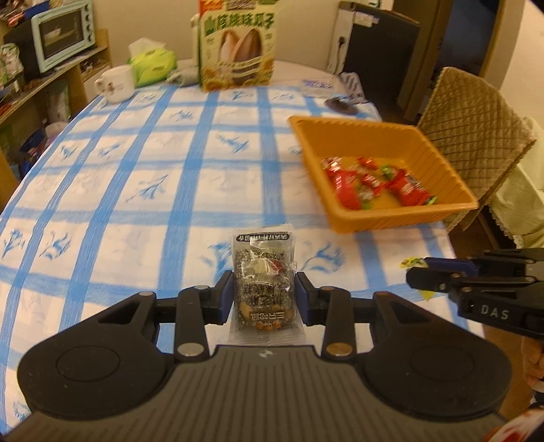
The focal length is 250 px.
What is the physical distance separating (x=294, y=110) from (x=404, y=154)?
264 mm

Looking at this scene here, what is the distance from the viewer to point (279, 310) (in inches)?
5.28

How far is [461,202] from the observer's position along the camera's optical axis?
32.5 centimetres

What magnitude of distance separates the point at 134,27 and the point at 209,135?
118.3 centimetres

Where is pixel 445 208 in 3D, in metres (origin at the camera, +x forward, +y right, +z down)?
(0.284, 0.247, -0.009)

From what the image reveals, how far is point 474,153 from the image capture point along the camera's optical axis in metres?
0.588

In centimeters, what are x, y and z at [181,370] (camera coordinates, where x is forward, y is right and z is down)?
(5.1, -2.0, 3.8)

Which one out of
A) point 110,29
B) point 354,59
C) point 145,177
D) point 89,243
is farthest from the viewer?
point 110,29

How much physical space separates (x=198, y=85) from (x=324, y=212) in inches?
20.20

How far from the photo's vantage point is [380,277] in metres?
0.285

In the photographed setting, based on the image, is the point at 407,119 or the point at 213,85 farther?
the point at 407,119

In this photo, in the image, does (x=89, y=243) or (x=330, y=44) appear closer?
(x=89, y=243)

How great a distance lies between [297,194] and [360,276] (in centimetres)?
14.7

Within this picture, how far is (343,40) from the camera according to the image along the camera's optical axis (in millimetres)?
841

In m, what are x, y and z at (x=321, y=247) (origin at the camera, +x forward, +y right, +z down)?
(0.307, 0.069, 0.041)

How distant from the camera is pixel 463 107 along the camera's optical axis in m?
0.602

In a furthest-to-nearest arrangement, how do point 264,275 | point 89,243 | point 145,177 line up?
point 145,177 → point 89,243 → point 264,275

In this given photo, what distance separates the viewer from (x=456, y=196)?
1.101 feet

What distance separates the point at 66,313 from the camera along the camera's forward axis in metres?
0.209

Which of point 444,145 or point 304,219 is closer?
point 304,219

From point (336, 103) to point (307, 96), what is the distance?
79mm

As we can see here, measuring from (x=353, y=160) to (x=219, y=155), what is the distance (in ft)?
0.772

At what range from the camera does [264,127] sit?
480 mm
